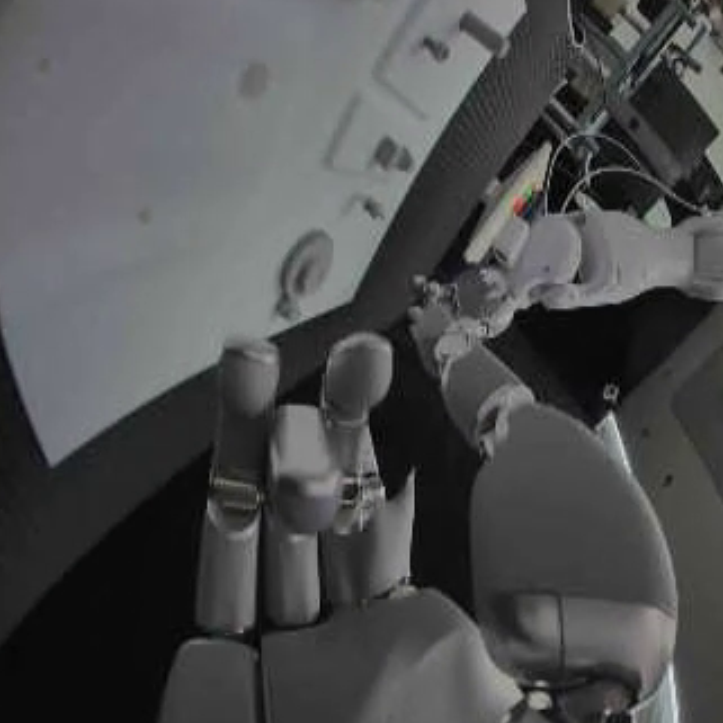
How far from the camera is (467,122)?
348mm

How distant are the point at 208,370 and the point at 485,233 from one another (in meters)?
1.34

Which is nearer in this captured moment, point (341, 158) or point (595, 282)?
point (341, 158)

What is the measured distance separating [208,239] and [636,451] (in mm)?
2842

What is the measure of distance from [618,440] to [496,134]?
263.9 centimetres

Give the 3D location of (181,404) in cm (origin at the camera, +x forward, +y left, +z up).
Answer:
(27.1, 17.7, -2.8)

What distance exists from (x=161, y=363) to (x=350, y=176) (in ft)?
0.65

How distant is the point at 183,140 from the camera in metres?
0.12

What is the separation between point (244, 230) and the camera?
0.21 m

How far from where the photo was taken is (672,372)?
1662 millimetres

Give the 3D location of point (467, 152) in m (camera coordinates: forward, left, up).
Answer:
(0.413, -0.151, 0.264)

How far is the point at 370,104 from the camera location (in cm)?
21.2

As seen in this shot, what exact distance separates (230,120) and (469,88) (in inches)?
11.31

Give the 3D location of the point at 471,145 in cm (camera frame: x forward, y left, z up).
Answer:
(40.8, -15.6, 27.2)

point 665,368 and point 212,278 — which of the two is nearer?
point 212,278

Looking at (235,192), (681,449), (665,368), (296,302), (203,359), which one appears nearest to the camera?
(235,192)

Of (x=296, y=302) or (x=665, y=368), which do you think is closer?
(x=296, y=302)

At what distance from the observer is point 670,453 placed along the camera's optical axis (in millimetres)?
1397

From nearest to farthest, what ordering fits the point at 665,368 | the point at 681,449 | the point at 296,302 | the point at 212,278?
1. the point at 212,278
2. the point at 296,302
3. the point at 681,449
4. the point at 665,368

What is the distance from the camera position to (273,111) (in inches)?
6.30

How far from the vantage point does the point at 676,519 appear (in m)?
1.12

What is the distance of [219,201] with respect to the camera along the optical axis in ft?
0.56

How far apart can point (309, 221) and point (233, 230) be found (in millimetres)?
81
